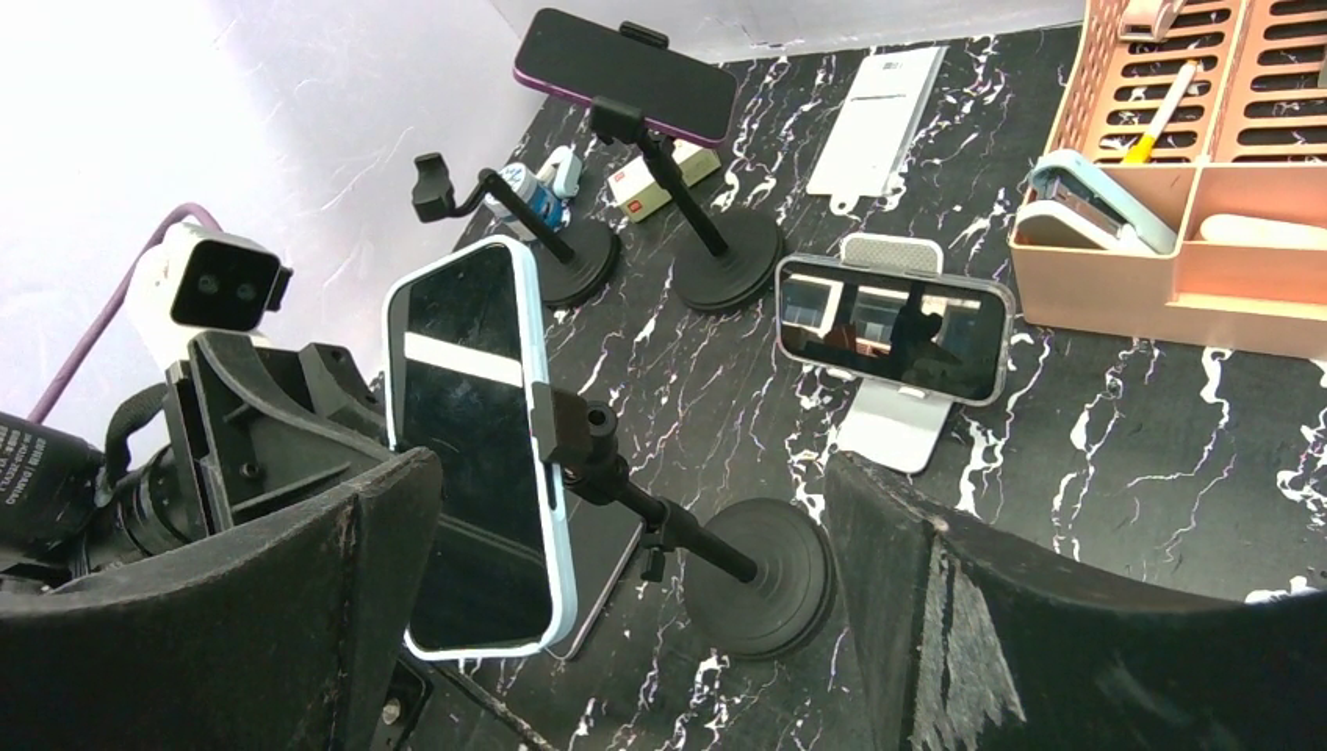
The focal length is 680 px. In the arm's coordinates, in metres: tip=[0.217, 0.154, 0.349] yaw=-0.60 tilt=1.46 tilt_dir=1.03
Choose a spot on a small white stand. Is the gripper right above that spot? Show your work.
Small white stand: pixel (891, 426)
Where the gripper would land: (942, 679)
Gap right in the picture ≈ 0.005 m (as if seen from straight overhead; perspective puts the point's pixel left of the landing spot)
Gap up in the picture ≈ 0.165 m
Picture right, in the arm's axes = (cos(yaw), sin(yaw)) = (cos(-0.60), sin(-0.60)) = (0.825, -0.565)
Picture up, in the arm's axes = (-sin(yaw), cos(yaw)) = (0.565, 0.825)
Move = gap right · picture right + gap up · picture up = 0.005 · (0.825, -0.565) + 0.165 · (0.565, 0.825) = (0.097, 0.133) m
Target = tip + move = (0.217, 0.154) + (0.097, 0.133) = (0.314, 0.287) m
Distance to move = √(0.097² + 0.133²) = 0.165 m
Lined up (within 0.02 m)? 0.165 ≥ 0.02, so no
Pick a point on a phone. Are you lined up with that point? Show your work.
Phone: pixel (467, 359)
Where the gripper would land: (942, 679)
Gap right in the picture ≈ -0.092 m
Gap up in the picture ≈ 0.079 m
Picture right, in the arm's axes = (cos(yaw), sin(yaw)) = (cos(-0.60), sin(-0.60)) = (0.825, -0.565)
Picture up, in the arm's axes = (-sin(yaw), cos(yaw)) = (0.565, 0.825)
Move = gap right · picture right + gap up · picture up = -0.092 · (0.825, -0.565) + 0.079 · (0.565, 0.825) = (-0.031, 0.117) m
Target = tip + move = (0.217, 0.154) + (-0.031, 0.117) = (0.186, 0.271) m
Distance to move = √((-0.031)² + 0.117²) = 0.121 m
Lined up (within 0.02 m)? 0.121 ≥ 0.02, so no
